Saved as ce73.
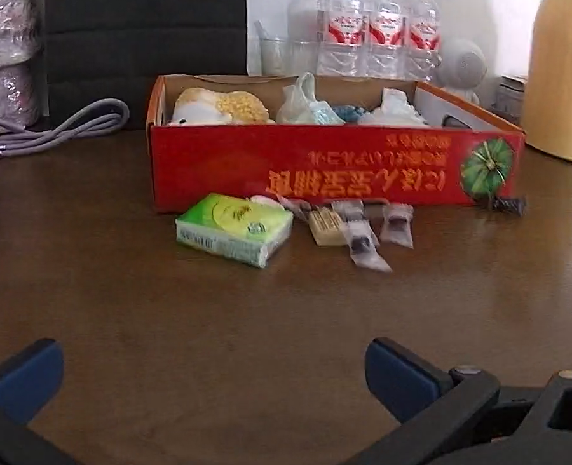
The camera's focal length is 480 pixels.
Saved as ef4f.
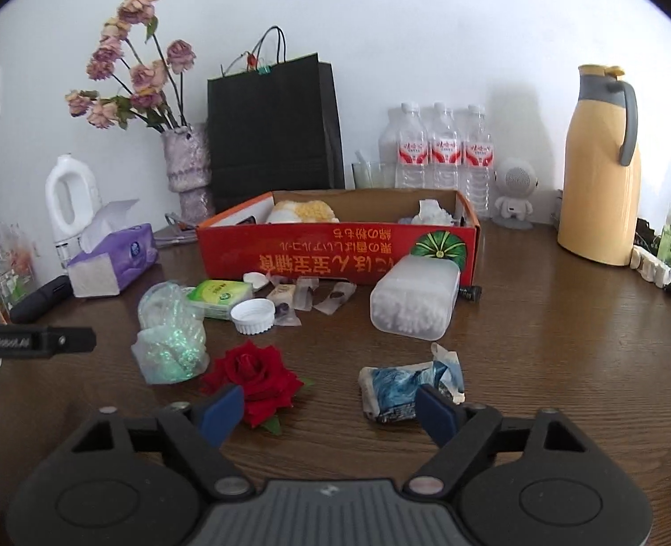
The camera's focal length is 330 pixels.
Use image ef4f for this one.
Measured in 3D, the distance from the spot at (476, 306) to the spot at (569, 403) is 14cm.
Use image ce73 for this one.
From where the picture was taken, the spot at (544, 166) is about 54cm away.
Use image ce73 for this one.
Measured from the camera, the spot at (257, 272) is 29cm away.
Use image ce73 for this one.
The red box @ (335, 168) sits 36cm from the camera.
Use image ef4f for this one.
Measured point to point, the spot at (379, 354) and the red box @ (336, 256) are 13cm apart.
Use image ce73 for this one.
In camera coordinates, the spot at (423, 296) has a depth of 28cm.
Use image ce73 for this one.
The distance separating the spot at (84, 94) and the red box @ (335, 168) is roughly 35cm.
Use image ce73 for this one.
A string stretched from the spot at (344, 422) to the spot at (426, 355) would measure 7cm.
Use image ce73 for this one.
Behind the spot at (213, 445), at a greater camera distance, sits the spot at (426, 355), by 6cm.
